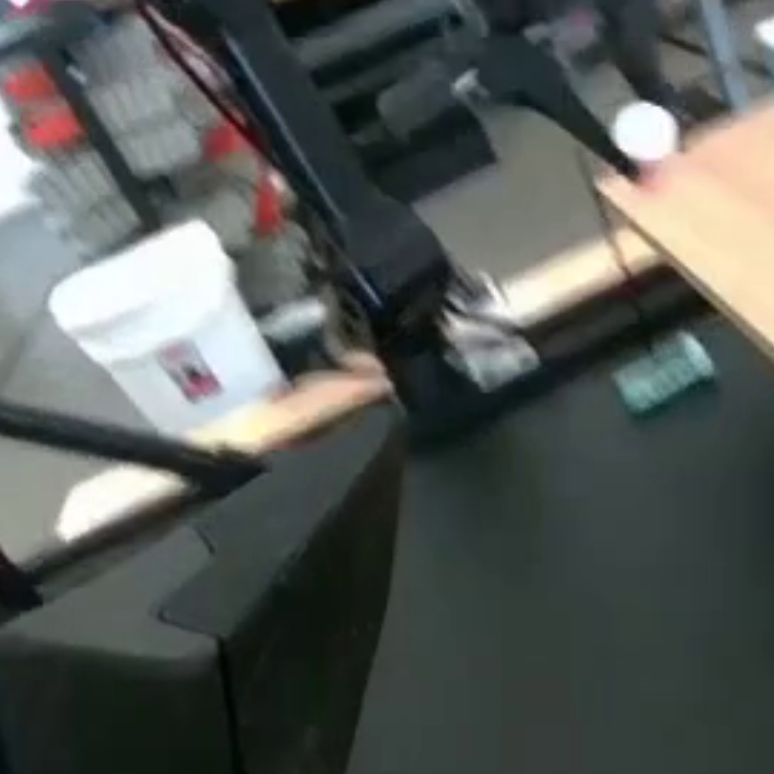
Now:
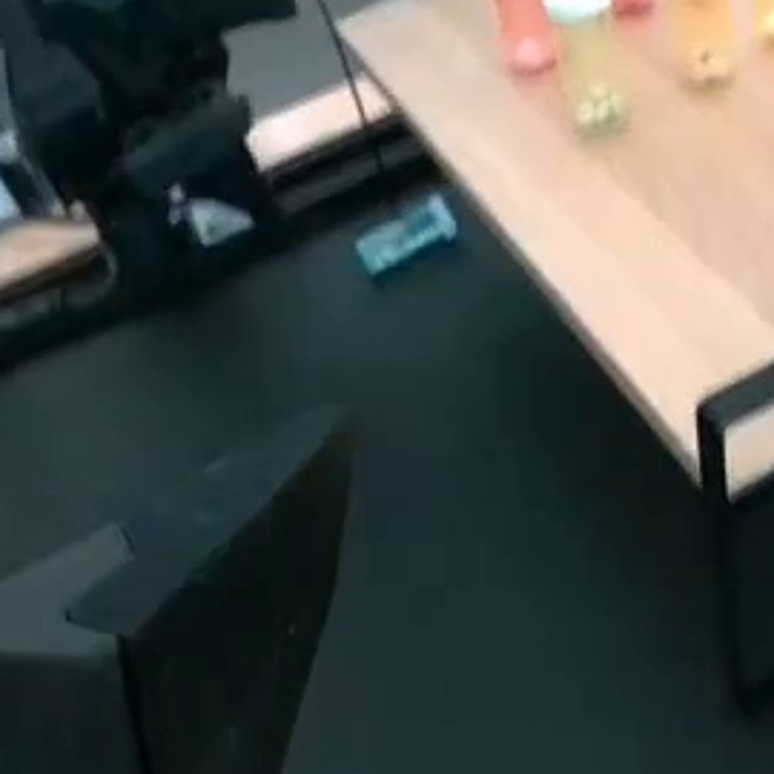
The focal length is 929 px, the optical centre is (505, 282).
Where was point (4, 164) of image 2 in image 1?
[280, 341]
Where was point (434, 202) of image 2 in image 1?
[691, 345]
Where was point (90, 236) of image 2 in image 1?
[380, 384]
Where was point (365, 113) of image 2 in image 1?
[625, 260]
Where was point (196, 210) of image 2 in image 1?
[471, 360]
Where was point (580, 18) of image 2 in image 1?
out of view
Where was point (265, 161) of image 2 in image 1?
[525, 314]
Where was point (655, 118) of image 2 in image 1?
out of view
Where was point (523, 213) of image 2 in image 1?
out of view
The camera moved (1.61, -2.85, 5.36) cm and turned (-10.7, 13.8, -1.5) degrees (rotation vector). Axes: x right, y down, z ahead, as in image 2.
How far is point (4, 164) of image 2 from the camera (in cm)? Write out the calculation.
Same point in image 1: (280, 341)
Lens distortion: small
With the camera's turn undone = (280, 341) rotated by (10.7, -13.8, 1.5) degrees = (21, 154)
Disparity in x = 21 - 4 = 17 px
Pixels from centre = 21 - 505 = -484 px
Depth = (focal length × move right - pixels from centre × move ahead) / disparity = (929 × 1.61 - (-484) × 5.36) / 17 = (1495.69 - (-2594.24)) / 17 = 4089.93 / 17 = 240.6 cm
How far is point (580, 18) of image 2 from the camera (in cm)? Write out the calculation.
Same point in image 1: out of view, so can't triangulate
Estimated depth ≈ 35.6 cm
